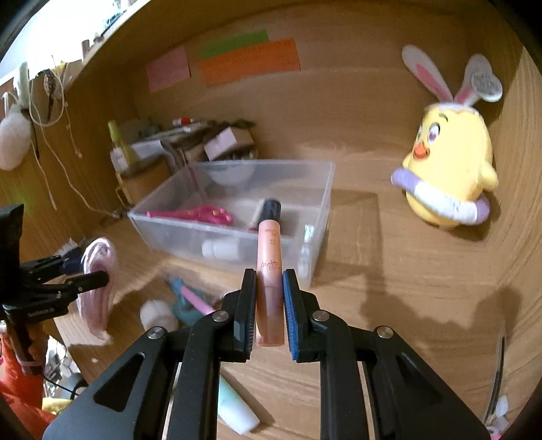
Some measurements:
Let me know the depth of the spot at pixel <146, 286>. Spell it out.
Two hundred forty-seven millimetres
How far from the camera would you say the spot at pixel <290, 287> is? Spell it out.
Ninety-seven millimetres
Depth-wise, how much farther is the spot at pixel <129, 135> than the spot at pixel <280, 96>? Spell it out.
Sixty-three millimetres
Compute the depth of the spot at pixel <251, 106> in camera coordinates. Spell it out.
Three hundred sixty-seven millimetres
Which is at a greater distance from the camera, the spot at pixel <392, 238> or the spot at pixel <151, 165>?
The spot at pixel <151, 165>
